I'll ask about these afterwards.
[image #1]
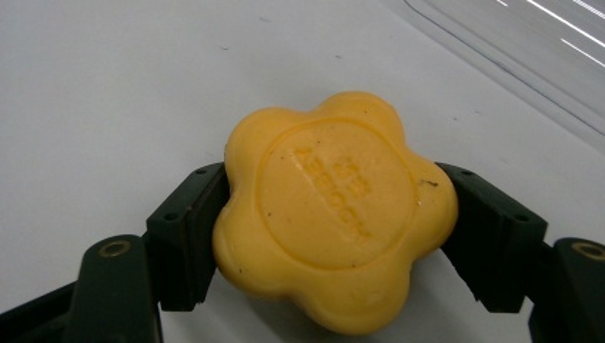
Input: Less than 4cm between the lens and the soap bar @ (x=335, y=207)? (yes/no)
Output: no
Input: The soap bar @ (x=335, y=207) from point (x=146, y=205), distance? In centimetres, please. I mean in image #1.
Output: around 7.0cm
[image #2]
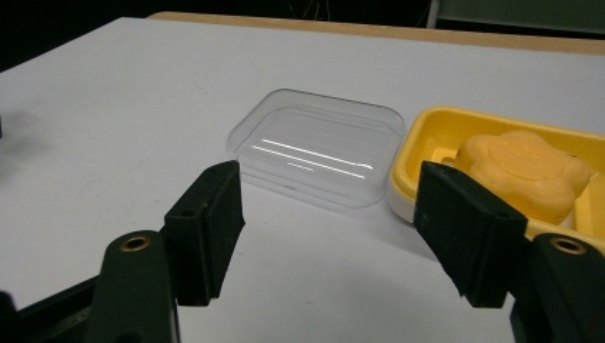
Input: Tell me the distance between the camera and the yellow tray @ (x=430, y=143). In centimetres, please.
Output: around 23.0cm
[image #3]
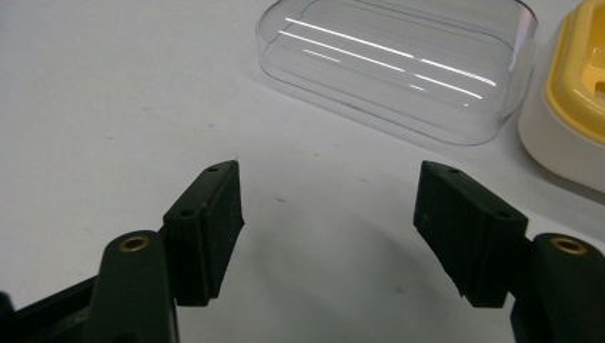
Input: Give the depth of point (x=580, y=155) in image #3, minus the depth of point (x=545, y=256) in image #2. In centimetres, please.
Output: 4.7cm
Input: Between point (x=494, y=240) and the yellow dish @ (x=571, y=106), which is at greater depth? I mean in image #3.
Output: the yellow dish @ (x=571, y=106)
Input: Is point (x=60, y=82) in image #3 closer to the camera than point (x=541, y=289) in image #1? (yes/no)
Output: no
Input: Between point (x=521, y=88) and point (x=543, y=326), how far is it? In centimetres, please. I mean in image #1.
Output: around 10.0cm
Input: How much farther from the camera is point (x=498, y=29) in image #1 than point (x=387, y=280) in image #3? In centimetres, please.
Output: 2.9cm
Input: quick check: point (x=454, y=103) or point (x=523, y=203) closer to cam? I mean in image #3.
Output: point (x=523, y=203)
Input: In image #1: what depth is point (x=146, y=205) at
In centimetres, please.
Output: around 10.6cm
